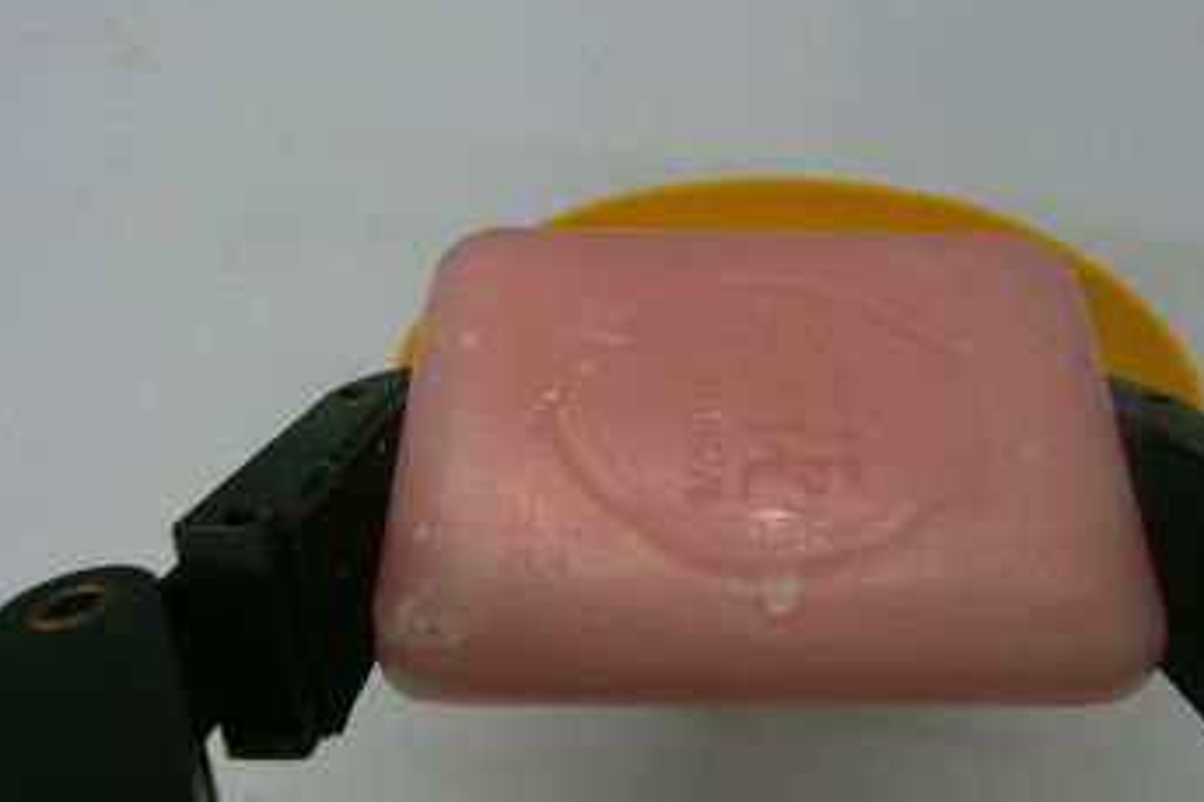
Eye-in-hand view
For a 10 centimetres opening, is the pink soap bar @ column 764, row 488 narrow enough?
Yes.

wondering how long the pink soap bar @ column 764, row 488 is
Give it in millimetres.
Approx. 74 millimetres.

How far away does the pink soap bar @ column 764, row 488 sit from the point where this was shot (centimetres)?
Approx. 7.4 centimetres.

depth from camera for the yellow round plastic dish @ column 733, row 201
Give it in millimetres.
Approx. 133 millimetres.

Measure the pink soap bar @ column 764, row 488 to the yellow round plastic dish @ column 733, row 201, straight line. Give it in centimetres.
Approx. 7.2 centimetres.

